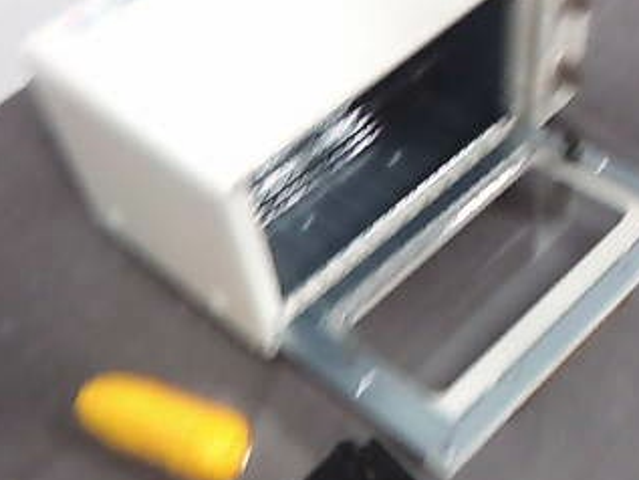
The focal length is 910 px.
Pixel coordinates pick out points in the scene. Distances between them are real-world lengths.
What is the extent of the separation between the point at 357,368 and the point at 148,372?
0.549ft

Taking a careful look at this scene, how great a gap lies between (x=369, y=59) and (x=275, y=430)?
0.26 meters

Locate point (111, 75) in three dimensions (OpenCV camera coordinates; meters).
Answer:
(-0.127, -0.100, 0.573)

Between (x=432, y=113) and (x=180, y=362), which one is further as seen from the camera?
(x=432, y=113)

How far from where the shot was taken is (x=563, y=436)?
0.60 meters

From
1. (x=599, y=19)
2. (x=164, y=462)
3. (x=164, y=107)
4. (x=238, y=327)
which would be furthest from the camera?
(x=599, y=19)

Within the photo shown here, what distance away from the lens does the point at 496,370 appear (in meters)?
0.59

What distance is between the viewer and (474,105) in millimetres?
763

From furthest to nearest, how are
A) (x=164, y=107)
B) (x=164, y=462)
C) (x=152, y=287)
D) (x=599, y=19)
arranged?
(x=599, y=19)
(x=152, y=287)
(x=164, y=462)
(x=164, y=107)

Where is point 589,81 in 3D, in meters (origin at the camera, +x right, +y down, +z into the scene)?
(0.242, -0.142, 0.819)

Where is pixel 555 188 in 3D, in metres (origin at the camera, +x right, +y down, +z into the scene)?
(0.192, -0.042, 0.739)

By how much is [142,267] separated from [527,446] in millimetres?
334

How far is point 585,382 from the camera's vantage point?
623 millimetres

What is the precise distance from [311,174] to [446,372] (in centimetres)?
19.8

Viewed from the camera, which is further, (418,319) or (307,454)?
(418,319)

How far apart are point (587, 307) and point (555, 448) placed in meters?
0.10

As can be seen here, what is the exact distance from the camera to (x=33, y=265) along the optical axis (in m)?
0.76

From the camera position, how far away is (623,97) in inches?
31.51

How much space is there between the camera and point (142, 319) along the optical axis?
705mm

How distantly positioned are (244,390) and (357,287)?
10.9 cm

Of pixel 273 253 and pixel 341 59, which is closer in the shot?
pixel 341 59

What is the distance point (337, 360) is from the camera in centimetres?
60.9

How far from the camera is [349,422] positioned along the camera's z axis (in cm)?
62.5
